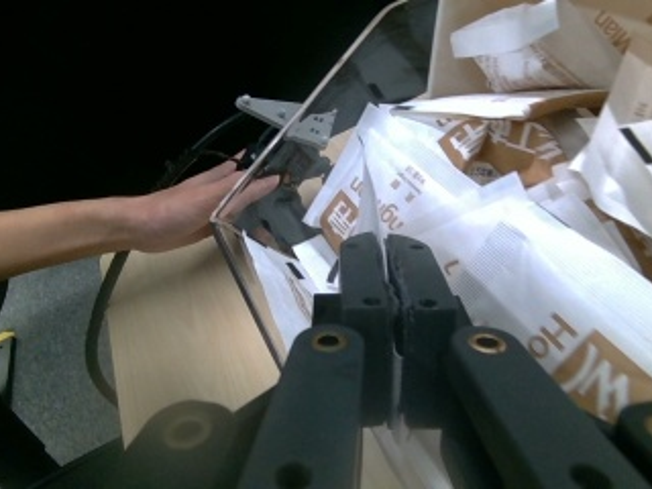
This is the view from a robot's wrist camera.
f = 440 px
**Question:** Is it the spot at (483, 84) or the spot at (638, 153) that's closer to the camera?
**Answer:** The nearer to the camera, of the spot at (483, 84) and the spot at (638, 153), is the spot at (638, 153).

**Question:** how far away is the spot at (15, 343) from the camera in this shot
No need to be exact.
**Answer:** From the lens, the spot at (15, 343) is about 1520 millimeters away.

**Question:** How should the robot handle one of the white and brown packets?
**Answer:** Grip it gently by an edge so that it doesn't tear or get crushed.

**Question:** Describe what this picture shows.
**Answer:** A black gripper reaches into a clear-sided container full of white and brown printed packets, while a person's hand rests beside it on a wooden surface.

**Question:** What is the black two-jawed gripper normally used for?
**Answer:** It is used to grasp, hold and move objects.

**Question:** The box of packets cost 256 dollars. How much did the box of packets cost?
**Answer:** It cost 256 dollars.

